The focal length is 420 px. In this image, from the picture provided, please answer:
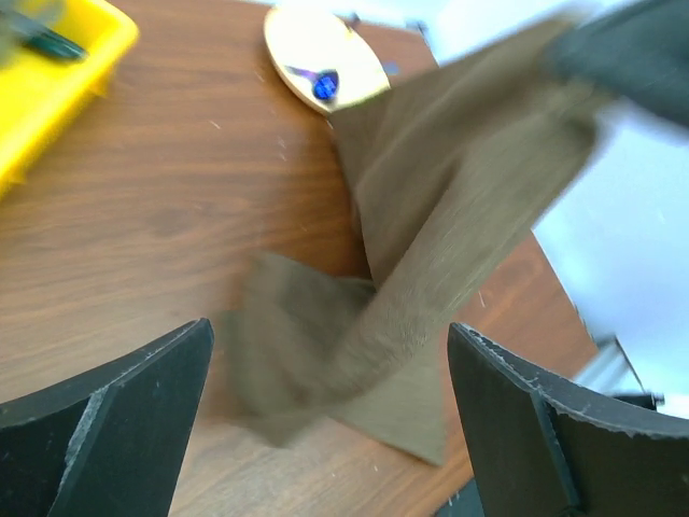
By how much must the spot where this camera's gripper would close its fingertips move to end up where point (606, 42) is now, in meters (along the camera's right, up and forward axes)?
(0.104, 0.107, 0.008)

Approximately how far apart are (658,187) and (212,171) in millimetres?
667

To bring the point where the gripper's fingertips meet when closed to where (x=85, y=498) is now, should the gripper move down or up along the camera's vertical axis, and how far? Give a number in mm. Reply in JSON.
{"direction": "down", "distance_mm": 19}

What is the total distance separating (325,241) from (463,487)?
31.6 centimetres

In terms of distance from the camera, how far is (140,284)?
0.367 meters

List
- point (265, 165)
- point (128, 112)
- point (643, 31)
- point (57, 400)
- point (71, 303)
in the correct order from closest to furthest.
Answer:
point (57, 400)
point (643, 31)
point (71, 303)
point (128, 112)
point (265, 165)

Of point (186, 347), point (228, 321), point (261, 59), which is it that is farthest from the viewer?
point (261, 59)

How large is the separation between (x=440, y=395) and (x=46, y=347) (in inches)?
15.51

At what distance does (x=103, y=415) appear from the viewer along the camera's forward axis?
0.270 ft

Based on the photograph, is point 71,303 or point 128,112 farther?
point 128,112

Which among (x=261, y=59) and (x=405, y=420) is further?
(x=261, y=59)

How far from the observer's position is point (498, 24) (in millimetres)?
789

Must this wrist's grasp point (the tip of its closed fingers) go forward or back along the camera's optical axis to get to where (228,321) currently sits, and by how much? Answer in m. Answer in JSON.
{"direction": "forward", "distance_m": 0.249}

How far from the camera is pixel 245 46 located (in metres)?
0.557

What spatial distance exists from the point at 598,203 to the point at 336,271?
52.0cm

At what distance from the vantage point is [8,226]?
1.088 feet

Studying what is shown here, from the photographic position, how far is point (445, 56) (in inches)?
35.06

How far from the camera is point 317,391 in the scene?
1.359 ft

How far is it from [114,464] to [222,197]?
385mm

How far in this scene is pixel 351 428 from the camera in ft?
1.375

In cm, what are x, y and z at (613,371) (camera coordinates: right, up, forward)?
(44.8, -18.7, 71.1)

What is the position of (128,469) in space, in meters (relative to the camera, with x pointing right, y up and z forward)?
(-0.050, -0.046, 0.092)

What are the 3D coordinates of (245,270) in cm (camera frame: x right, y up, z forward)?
(-10.7, -0.9, 42.6)

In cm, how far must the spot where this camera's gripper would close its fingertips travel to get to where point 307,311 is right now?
30.1

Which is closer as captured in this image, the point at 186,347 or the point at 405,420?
the point at 186,347

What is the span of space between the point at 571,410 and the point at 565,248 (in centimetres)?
80.3

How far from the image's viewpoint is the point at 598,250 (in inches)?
29.21
